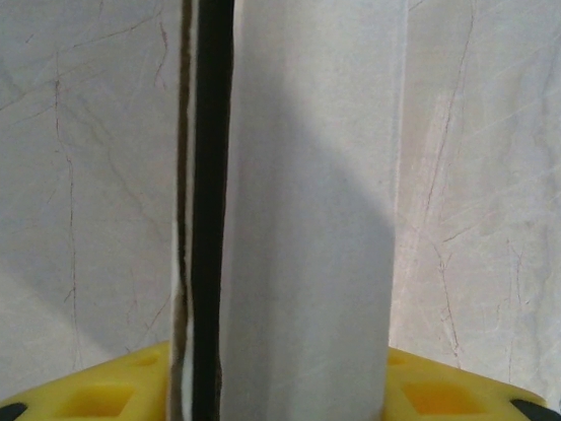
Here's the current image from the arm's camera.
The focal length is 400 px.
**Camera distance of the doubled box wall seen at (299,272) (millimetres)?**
57

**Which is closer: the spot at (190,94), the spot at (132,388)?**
spot at (132,388)

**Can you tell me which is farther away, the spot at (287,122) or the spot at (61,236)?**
spot at (61,236)

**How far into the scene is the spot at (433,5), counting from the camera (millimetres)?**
196

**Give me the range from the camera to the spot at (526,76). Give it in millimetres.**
203

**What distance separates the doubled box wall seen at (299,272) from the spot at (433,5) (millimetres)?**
190

